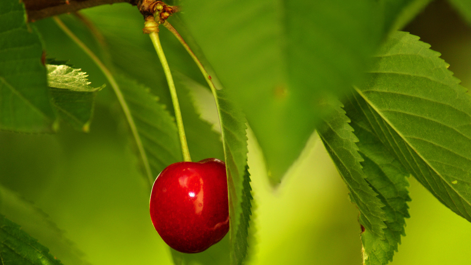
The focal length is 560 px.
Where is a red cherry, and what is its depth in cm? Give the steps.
Location: (191, 204)
Opposite edges: (183, 252), (198, 162)
Apparent size = sqrt((198 - 183)^2 + (252 - 162)^2) = 91 px
Physical size ≈ 2.1 cm
Distance = focal length * physical size / apparent size = 560 * 2.1 / 91 = 12.9 cm
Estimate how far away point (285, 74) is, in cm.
7.8
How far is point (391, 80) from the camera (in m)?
0.128
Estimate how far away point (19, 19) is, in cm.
10.4
